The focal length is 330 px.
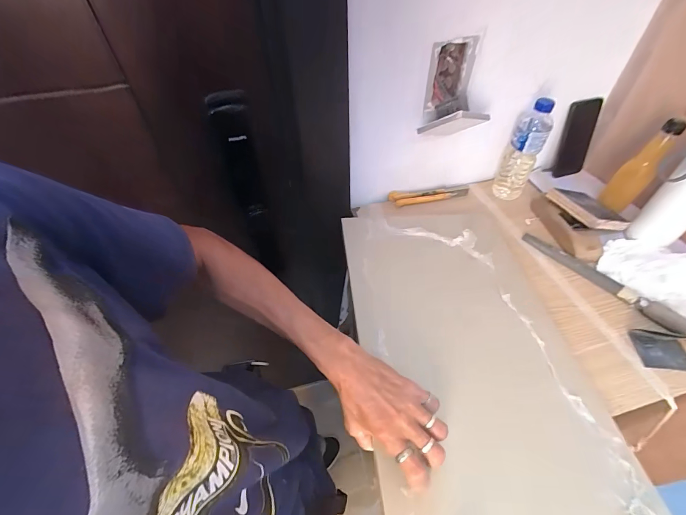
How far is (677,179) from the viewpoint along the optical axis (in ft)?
1.78

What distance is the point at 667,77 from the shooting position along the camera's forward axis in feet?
2.15

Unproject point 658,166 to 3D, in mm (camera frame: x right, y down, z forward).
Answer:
(615, -177, 635)

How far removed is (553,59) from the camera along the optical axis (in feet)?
2.31

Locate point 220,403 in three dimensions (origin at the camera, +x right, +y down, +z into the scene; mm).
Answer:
(-111, 133, 297)

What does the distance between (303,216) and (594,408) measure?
696 millimetres

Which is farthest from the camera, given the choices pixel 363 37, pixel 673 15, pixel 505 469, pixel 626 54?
pixel 626 54

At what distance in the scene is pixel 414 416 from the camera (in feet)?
1.18

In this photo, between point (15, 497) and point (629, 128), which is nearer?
point (15, 497)

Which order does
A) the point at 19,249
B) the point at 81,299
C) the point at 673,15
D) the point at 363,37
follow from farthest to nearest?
the point at 673,15
the point at 363,37
the point at 81,299
the point at 19,249

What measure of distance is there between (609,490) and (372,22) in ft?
1.75

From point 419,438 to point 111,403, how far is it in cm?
29.2

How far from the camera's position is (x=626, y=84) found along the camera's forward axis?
2.332 ft

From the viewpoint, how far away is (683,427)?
694 millimetres

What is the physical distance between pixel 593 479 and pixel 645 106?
0.76 m

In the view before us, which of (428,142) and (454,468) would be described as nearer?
(454,468)

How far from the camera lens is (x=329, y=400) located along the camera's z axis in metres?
1.42

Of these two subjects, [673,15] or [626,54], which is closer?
[673,15]

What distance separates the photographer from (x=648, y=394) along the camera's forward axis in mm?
458

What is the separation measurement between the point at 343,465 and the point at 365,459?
0.09 meters

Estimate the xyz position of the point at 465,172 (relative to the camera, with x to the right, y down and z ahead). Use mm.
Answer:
(313, -217, 833)

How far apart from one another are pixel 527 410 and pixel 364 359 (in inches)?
9.19

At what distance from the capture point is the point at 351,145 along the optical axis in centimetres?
64.7
